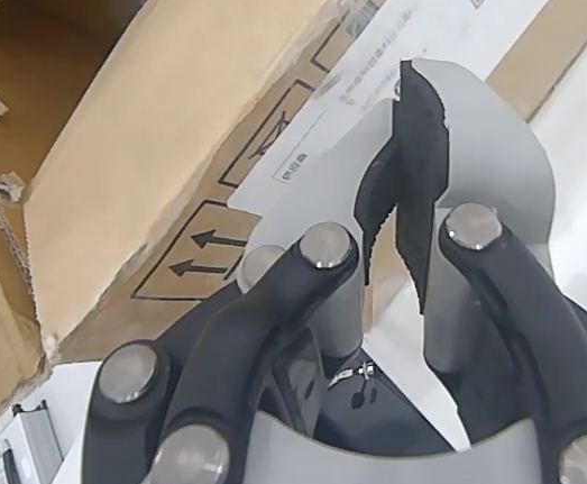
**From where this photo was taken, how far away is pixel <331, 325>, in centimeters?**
8.9

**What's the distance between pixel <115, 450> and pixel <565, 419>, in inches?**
2.1

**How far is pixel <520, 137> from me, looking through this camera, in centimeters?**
9.0

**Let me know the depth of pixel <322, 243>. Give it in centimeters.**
8.8

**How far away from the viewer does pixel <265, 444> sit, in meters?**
0.069

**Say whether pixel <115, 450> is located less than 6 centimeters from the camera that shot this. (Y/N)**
N.

